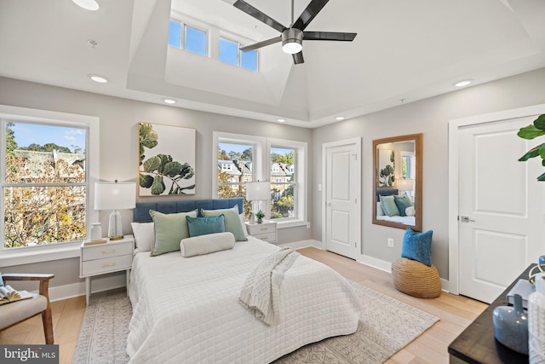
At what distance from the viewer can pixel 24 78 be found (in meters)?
2.61

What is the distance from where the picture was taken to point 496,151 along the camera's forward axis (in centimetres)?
266

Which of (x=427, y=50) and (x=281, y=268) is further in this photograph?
(x=427, y=50)

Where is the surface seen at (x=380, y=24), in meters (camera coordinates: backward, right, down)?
(-2.62, 1.15, -1.68)

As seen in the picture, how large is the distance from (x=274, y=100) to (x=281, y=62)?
1.89 feet

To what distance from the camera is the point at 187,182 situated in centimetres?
356

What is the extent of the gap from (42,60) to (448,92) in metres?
4.38

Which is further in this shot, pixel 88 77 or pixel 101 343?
pixel 88 77

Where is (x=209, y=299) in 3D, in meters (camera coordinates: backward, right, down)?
(-1.64, -0.42, 0.78)

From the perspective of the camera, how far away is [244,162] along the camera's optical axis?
4281 millimetres

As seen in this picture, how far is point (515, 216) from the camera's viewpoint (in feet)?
8.40

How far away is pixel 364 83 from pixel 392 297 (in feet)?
9.01

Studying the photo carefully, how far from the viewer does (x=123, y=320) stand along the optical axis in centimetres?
238

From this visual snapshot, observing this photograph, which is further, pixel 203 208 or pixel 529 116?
pixel 203 208

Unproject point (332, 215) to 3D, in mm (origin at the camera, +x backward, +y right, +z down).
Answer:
(-4625, 1128, 624)

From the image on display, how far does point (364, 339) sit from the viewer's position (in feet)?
6.92

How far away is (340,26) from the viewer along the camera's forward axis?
2.82 m

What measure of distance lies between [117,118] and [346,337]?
352cm

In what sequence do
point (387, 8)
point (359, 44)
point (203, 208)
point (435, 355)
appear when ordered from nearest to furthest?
point (435, 355) → point (387, 8) → point (359, 44) → point (203, 208)

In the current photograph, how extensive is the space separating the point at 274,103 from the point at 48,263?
355 cm

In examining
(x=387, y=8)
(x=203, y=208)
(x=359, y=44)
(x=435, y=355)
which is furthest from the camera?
(x=203, y=208)

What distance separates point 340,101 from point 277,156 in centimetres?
151

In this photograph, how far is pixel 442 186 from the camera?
309cm
